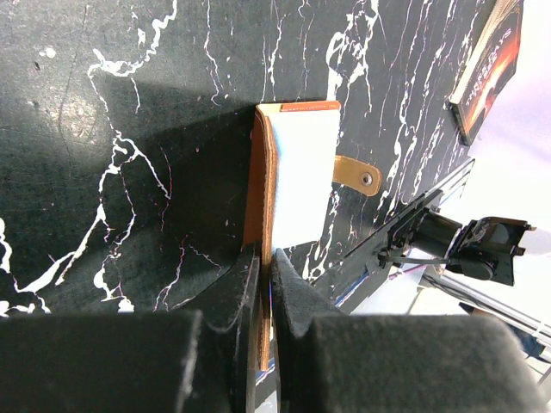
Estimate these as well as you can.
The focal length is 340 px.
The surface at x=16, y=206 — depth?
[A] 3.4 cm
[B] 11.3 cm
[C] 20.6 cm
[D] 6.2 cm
[B] 11.3 cm
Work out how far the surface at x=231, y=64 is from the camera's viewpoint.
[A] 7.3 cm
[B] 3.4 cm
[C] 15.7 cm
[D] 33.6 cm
[C] 15.7 cm
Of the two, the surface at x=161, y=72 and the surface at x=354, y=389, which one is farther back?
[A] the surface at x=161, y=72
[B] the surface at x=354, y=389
[A] the surface at x=161, y=72
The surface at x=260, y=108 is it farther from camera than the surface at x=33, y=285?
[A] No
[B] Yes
[B] Yes
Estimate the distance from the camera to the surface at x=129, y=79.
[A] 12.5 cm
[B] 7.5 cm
[A] 12.5 cm
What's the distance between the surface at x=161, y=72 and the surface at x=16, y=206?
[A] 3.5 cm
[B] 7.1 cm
[B] 7.1 cm
